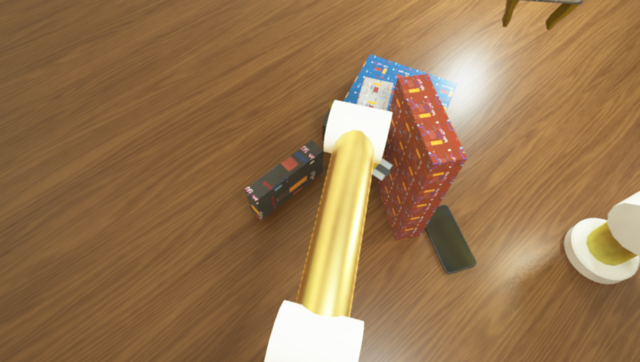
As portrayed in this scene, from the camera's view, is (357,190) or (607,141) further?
(607,141)

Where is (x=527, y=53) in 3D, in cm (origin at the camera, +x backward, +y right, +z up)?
(-118.3, 60.2, 37.2)

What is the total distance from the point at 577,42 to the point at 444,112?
0.84 meters

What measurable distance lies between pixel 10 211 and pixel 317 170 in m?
0.68

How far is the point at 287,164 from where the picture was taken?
0.86 meters

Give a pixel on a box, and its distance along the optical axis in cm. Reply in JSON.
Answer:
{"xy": [285, 179], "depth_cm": 84.5}

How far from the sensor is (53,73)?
1099 mm

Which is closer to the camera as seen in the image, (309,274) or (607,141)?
(309,274)

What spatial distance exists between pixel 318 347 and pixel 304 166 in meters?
0.54

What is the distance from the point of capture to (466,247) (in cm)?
86.6

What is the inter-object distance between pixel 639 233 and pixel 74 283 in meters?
1.06

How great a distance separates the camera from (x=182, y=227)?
88.2 centimetres

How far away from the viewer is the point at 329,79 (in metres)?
1.11

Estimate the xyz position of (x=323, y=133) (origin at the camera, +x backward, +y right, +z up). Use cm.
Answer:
(-95.7, 0.8, 11.3)

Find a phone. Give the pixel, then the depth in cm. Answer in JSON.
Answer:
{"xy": [449, 241], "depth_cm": 87.2}

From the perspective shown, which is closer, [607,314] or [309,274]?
[309,274]

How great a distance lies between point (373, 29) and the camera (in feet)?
4.00

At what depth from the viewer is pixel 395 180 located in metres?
0.81

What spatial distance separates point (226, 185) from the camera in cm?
93.8
